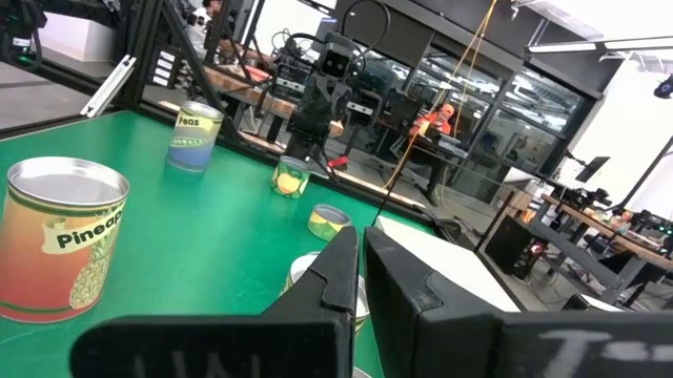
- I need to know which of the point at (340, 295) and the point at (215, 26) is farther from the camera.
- The point at (215, 26), by depth.
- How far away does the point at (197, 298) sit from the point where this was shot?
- 0.30 metres, roughly.
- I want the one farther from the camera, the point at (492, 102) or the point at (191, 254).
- The more distant is the point at (492, 102).
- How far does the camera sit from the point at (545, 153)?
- Roughly 2.86 metres from the viewpoint.
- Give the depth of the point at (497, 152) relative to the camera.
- About 2.85 metres.
